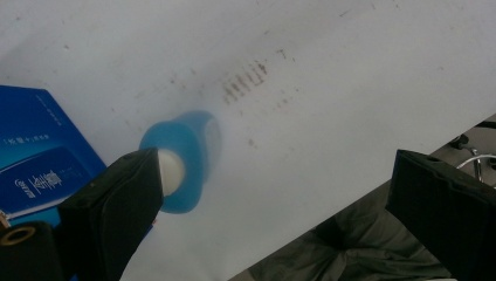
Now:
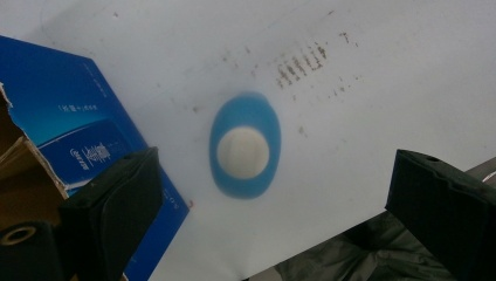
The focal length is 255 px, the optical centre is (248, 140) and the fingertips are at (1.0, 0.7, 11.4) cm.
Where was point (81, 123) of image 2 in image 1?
[29, 154]
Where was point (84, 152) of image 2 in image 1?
[31, 181]
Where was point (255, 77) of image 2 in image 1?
[203, 96]
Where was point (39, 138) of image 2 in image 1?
out of view
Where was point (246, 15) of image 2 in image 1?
[188, 40]
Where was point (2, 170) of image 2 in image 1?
out of view
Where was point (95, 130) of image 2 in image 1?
[45, 159]
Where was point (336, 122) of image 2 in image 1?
[283, 132]
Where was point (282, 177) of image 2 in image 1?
[238, 187]
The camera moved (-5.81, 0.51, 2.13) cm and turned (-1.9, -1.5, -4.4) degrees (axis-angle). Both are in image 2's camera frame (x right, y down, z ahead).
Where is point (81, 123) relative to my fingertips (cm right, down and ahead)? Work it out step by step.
Same point in image 1: (29, 154)
Lens distortion: small
With the camera's turn undone = (29, 154) rotated by (1.9, 1.5, 4.4) degrees = (40, 129)
Disparity in x = 40 − 81 = -41 px
Pixels from centre = 40 − 248 = -208 px
Depth = (focal length × move right − pixels from centre × move ahead) ÷ disparity = (255 × (-5.81) − (-208) × 2.13) ÷ (-41) = (-1481.55 − (-443.04)) ÷ (-41) = -1038.51 ÷ (-41) = 25.3 cm
Right of the camera ≈ -16.7 cm
Down from the camera ≈ -1.7 cm
From the fingertips = (right, down, depth) − fingertips = (-16.7, -1.7, 25.3) − (1.0, 0.7, 11.4) = (-17.7, -2.4, 13.9) cm
Between the fingers? no
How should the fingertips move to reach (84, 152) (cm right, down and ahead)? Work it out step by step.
Same point in image 1: (31, 181)
Lens distortion: small
With the camera's turn undone = (31, 181) rotated by (1.9, 1.5, 4.4) degrees = (41, 156)
Disparity in x = 41 − 84 = -43 px
Pixels from centre = 41 − 248 = -207 px
Depth = (focal length × move right − pixels from centre × move ahead) ÷ disparity = (255 × (-5.81) − (-207) × 2.13) ÷ (-43) = (-1481.55 − (-440.91)) ÷ (-43) = -1040.64 ÷ (-43) = 24.2 cm
Right of the camera = (x − centre x) × depth ÷ focal length = (84 − 248) × 24.2 ÷ 255 = -15.6 cm
Down from the camera = (y − centre y) × depth ÷ focal length = (152 − 140) × 24.2 ÷ 255 = 1.1 cm
From the fingertips = (right, down, depth) − fingertips = (-15.6, 1.1, 24.2) − (1.0, 0.7, 11.4) = (-16.6, 0.4, 12.8) cm
Between the fingers? no
